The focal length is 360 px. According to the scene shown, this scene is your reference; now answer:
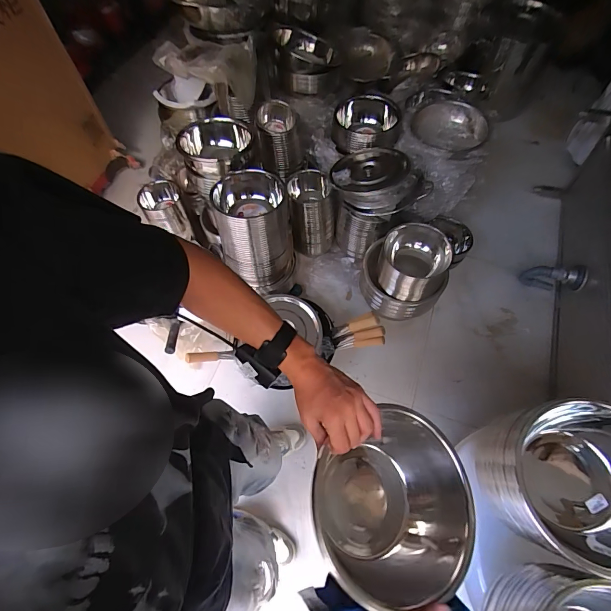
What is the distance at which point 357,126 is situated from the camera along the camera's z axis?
1.628 metres

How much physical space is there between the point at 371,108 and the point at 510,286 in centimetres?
101.2

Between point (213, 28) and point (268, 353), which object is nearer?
point (268, 353)

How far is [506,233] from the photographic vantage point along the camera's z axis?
177.6cm

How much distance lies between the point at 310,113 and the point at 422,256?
3.243 feet

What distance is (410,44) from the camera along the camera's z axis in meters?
2.160

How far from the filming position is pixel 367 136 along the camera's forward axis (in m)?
1.475

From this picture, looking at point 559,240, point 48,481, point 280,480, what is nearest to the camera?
point 48,481

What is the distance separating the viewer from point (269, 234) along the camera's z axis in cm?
124.0

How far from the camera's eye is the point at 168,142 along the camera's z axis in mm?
1820

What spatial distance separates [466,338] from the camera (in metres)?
1.605

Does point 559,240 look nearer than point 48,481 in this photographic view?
No

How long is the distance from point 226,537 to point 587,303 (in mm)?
1611

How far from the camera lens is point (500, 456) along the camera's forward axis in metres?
0.677

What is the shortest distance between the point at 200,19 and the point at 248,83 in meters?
0.292

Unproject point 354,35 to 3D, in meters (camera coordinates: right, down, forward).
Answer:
(0.275, -1.515, 2.026)

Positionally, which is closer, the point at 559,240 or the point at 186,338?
the point at 186,338

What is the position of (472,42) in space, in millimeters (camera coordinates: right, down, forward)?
(915, -1447, 1984)

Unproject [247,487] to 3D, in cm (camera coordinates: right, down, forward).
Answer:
(-13.6, 42.4, 84.2)

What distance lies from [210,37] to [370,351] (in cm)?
139.5

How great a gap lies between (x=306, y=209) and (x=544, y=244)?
45.33 inches

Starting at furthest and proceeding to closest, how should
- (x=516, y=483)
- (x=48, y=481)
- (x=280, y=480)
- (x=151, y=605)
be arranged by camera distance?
(x=280, y=480) → (x=516, y=483) → (x=151, y=605) → (x=48, y=481)

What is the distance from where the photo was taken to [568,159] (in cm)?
190.6
